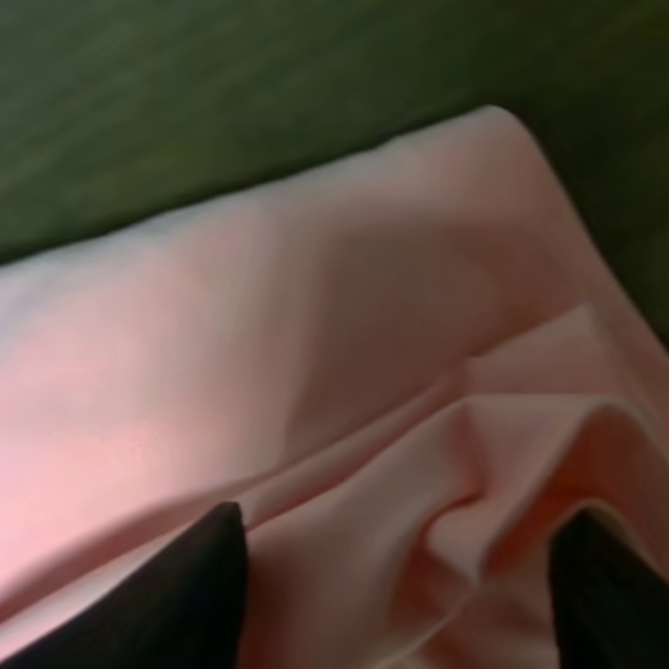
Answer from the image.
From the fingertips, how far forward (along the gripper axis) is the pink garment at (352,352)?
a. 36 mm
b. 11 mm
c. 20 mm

a

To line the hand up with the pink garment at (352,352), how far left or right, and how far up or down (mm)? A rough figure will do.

9 mm left, then 17 mm up

